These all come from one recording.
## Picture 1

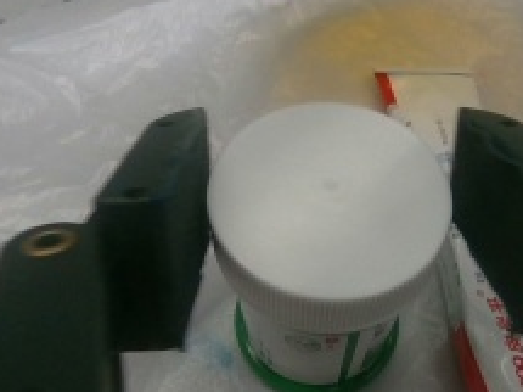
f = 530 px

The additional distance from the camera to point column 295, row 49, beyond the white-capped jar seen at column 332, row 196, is 0.104 metres.
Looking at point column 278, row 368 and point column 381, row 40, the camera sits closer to point column 278, row 368.
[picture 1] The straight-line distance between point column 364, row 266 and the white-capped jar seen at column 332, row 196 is 0.012 metres.
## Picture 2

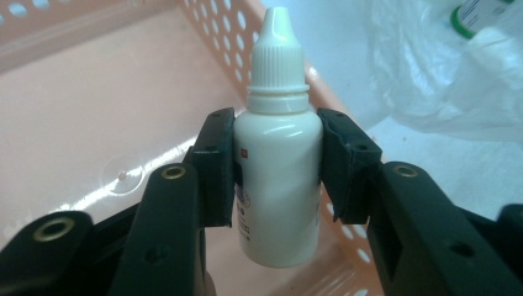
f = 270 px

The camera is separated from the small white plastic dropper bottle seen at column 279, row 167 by 0.077 metres.
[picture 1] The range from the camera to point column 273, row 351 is 0.097 metres.
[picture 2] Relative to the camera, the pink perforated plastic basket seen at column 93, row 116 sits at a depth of 0.184 metres.
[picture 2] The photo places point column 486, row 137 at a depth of 0.203 metres.
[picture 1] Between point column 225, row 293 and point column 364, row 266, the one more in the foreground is point column 364, row 266.
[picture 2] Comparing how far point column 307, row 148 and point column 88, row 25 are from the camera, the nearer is point column 307, row 148.
